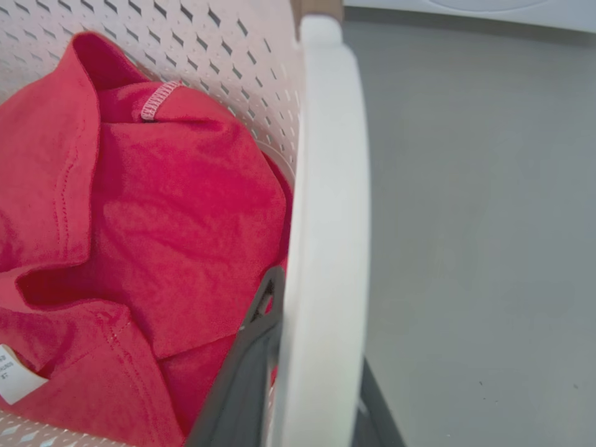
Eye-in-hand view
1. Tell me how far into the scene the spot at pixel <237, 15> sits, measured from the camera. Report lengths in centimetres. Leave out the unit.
9.8
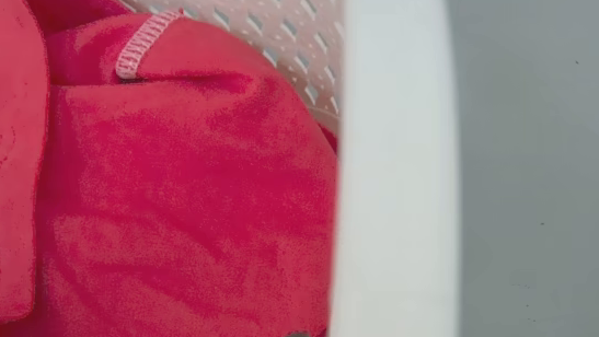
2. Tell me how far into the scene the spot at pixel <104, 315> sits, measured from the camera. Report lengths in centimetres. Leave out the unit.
13.7
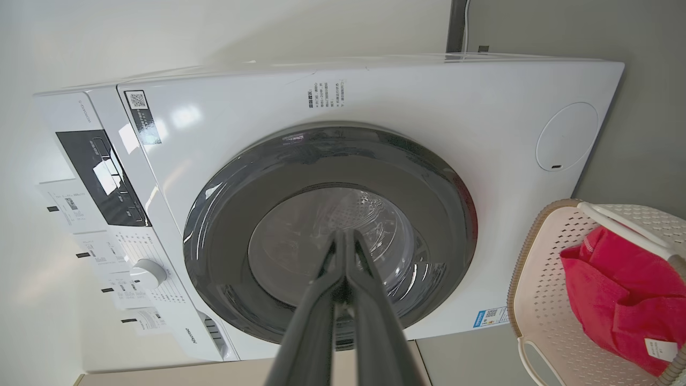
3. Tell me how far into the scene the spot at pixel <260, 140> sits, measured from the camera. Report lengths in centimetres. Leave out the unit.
34.0
